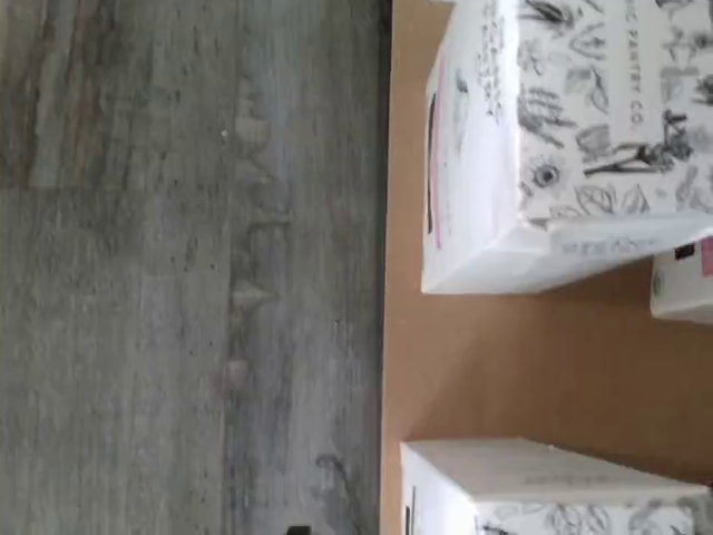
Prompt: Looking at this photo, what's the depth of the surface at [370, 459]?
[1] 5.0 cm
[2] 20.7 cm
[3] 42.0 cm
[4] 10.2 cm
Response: [3] 42.0 cm

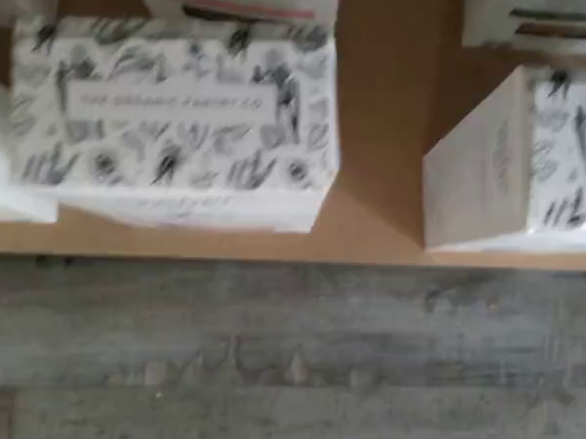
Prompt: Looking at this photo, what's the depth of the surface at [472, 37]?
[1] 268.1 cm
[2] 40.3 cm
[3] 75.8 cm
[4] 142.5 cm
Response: [2] 40.3 cm

